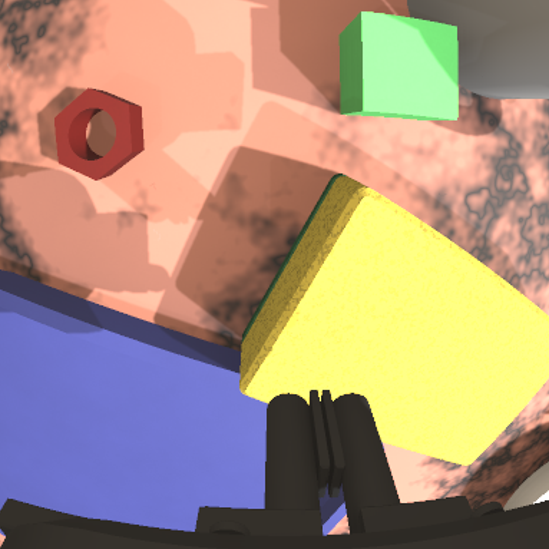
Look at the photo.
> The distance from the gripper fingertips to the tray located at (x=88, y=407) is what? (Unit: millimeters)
Roughly 117 millimeters.
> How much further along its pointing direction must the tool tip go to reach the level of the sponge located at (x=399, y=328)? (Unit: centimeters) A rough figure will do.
Roughly 2 centimeters.
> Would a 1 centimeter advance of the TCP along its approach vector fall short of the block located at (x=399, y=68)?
Yes.
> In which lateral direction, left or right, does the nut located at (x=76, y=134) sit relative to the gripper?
Left.
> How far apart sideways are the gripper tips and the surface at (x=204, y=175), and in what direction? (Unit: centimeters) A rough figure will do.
3 centimeters left.
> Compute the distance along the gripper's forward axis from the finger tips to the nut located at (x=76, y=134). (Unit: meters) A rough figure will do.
Roughly 0.04 meters.
